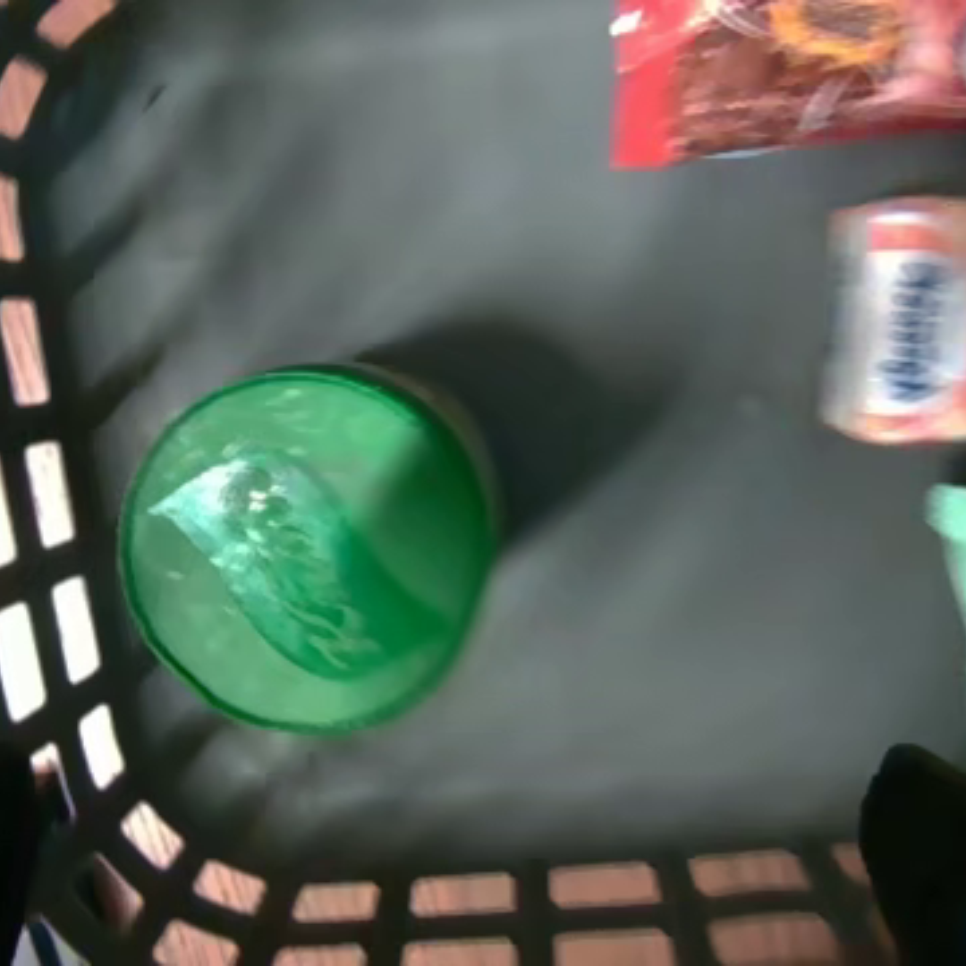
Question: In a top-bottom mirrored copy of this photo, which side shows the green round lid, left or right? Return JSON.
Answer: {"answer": "left"}

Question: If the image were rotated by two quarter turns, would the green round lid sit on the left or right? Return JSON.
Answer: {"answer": "right"}

